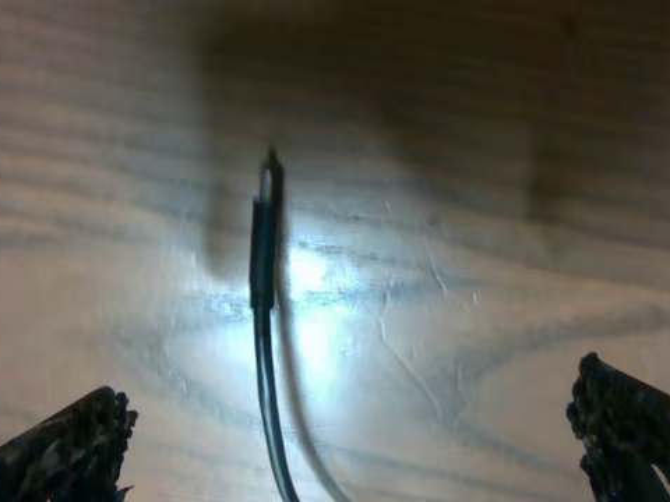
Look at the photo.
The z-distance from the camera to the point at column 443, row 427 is 148 mm.
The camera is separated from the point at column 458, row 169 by 117 mm.
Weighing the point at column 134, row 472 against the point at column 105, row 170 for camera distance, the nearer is the point at column 105, row 170.
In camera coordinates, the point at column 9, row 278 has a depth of 134 mm.
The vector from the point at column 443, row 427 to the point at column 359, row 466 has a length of 32 mm.
